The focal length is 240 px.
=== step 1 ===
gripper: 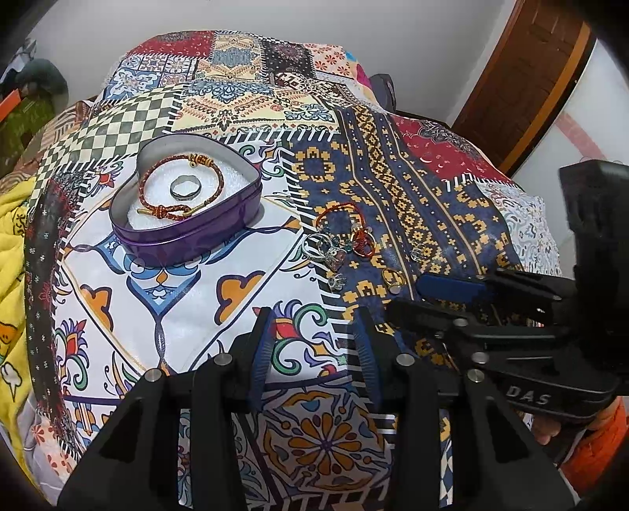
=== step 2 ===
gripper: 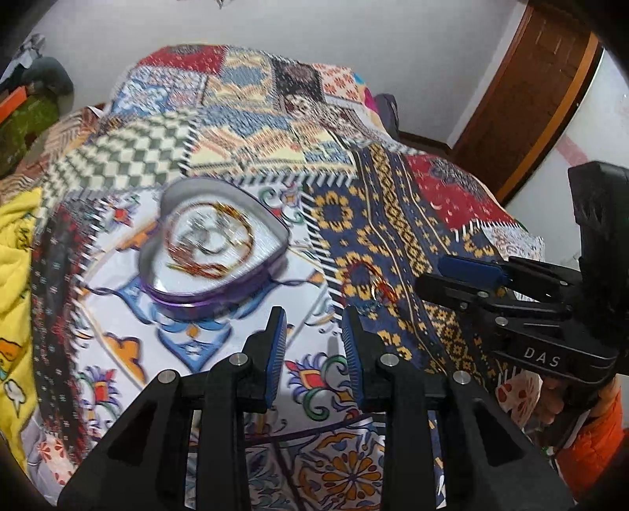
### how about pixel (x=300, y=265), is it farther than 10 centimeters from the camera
Yes.

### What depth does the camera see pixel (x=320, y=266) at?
Roughly 18.4 centimeters.

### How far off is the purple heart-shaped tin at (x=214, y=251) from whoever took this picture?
14.2 centimeters or so.

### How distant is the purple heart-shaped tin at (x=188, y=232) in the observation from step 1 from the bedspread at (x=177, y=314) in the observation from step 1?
Estimated: 4.5 centimeters.

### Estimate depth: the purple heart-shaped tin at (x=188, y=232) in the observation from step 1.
It's about 11.9 centimeters away.

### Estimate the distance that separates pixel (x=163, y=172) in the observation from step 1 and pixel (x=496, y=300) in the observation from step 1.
~24.6 centimeters

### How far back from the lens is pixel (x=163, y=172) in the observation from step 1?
Roughly 13.7 centimeters.

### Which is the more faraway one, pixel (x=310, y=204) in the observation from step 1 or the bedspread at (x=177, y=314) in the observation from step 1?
Pixel (x=310, y=204) in the observation from step 1 is more distant.

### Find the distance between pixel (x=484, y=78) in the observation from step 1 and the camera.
Approximately 118.0 centimeters.

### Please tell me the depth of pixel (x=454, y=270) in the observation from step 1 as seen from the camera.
It's roughly 17.3 centimeters from the lens.

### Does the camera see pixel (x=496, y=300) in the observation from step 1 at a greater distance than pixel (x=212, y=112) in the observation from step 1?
No.

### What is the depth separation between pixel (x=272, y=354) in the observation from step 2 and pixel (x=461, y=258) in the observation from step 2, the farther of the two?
7.9 centimeters more distance.

